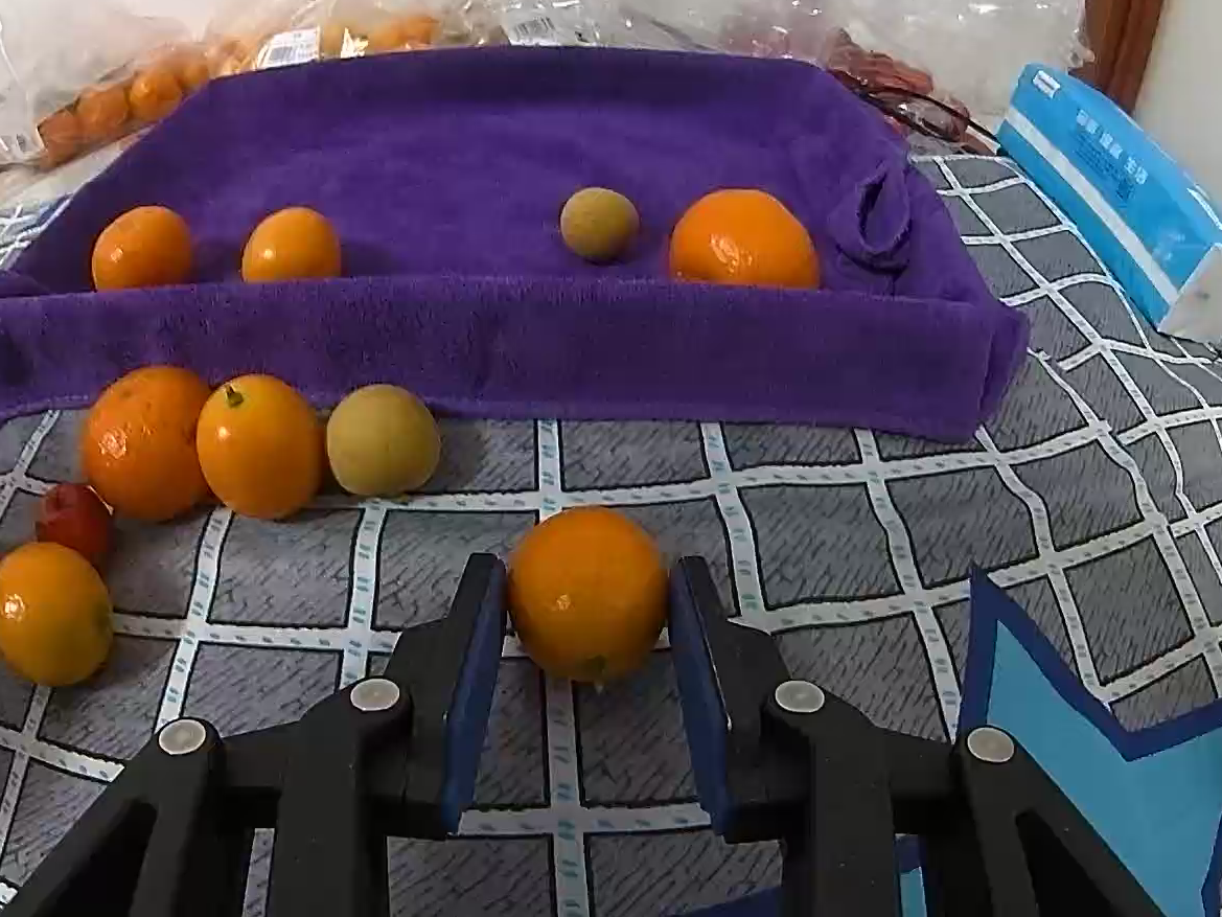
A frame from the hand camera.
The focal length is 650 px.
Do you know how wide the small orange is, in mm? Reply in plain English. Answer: I'd put it at 27 mm.
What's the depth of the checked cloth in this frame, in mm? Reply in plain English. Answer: It's about 141 mm away.
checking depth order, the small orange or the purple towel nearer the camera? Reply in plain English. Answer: The small orange, by the look of it.
